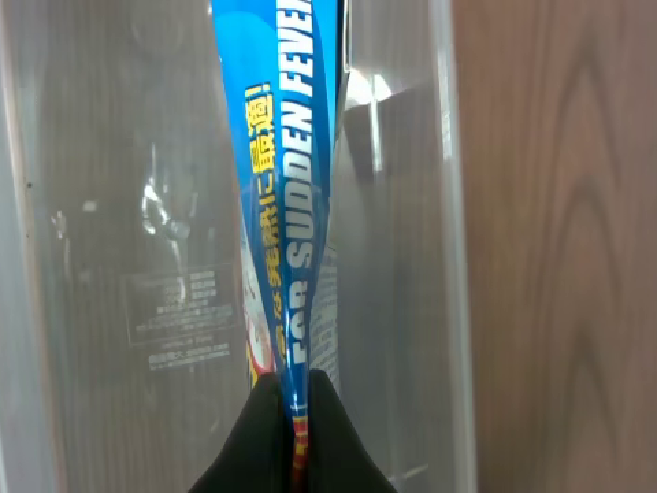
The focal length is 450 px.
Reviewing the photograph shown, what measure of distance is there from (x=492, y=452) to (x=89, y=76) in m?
0.302

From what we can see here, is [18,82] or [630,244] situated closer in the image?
[18,82]

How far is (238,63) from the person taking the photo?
8.0 centimetres

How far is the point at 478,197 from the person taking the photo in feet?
0.885

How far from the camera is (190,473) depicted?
198 mm

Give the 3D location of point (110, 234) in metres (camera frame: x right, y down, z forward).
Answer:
(-0.091, -0.005, 0.178)

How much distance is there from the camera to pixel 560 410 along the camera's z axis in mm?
312

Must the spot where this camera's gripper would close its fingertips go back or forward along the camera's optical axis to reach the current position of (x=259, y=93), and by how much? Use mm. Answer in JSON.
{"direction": "back", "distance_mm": 17}

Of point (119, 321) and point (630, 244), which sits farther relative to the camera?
point (630, 244)

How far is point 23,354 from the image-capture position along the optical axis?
0.165 meters

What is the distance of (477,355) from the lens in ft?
0.904

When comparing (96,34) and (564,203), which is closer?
(96,34)

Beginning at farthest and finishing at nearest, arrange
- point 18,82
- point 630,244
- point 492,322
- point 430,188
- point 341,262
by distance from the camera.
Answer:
1. point 630,244
2. point 492,322
3. point 430,188
4. point 341,262
5. point 18,82

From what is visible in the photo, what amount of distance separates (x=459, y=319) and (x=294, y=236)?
0.698 feet

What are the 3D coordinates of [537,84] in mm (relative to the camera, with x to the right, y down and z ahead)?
(131, -102, 288)

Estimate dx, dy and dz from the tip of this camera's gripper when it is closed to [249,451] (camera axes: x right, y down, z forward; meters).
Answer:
(-0.003, -0.006, -0.033)

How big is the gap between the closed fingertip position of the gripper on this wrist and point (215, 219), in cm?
12.1

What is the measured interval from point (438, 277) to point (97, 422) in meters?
0.187

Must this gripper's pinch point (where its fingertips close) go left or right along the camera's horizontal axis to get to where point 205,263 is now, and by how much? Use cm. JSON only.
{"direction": "left", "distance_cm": 4.7}

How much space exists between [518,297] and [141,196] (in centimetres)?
23.1

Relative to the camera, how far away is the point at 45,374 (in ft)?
0.554

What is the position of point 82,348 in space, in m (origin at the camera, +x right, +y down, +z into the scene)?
(-0.101, 0.042, 0.175)

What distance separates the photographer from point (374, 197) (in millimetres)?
237

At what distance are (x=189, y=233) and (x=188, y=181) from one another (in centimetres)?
2.3

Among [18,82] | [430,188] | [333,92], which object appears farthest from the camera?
[430,188]

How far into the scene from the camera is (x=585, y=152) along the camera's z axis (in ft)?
1.023

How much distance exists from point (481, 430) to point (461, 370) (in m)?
0.043
